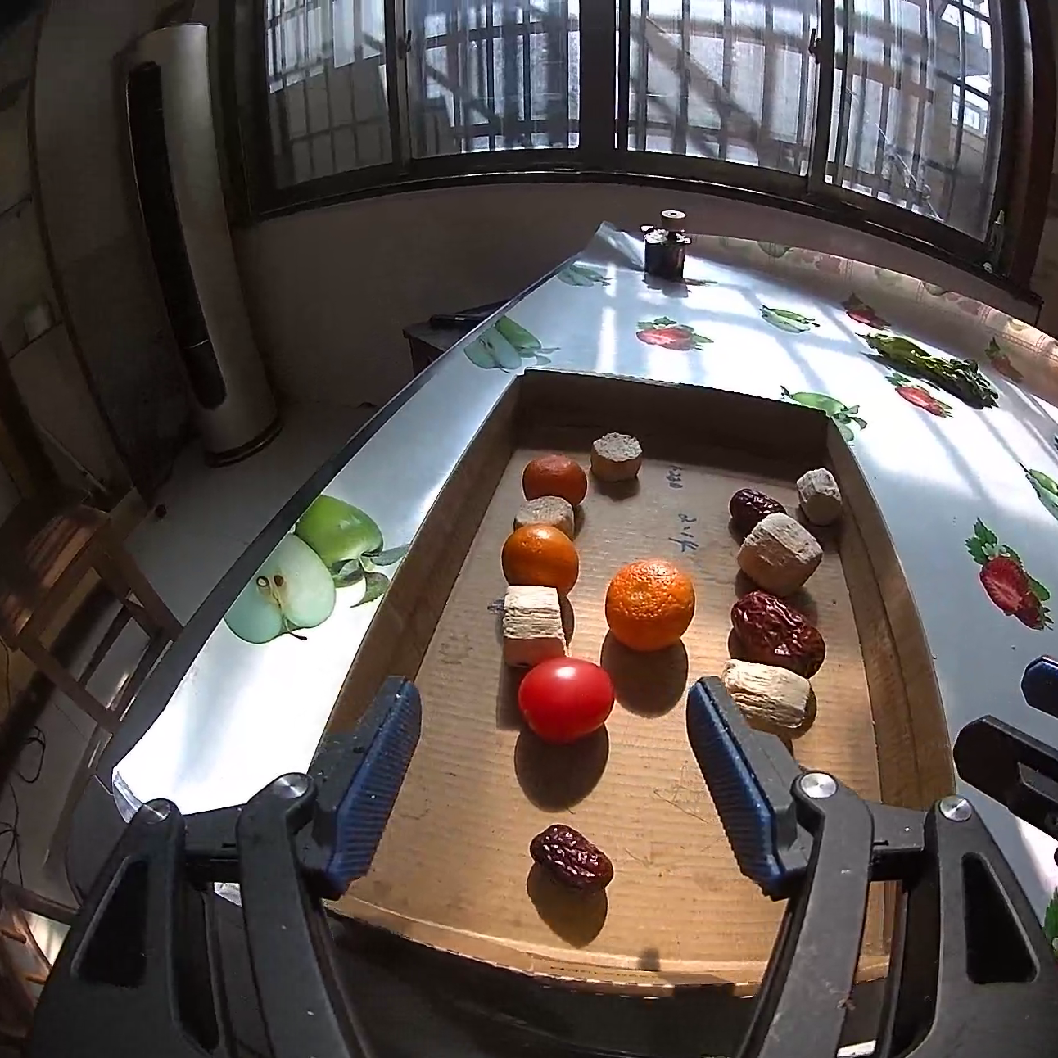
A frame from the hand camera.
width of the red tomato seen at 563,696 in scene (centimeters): 3
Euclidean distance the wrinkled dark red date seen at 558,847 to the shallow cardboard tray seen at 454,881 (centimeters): 4
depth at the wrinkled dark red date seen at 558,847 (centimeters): 13
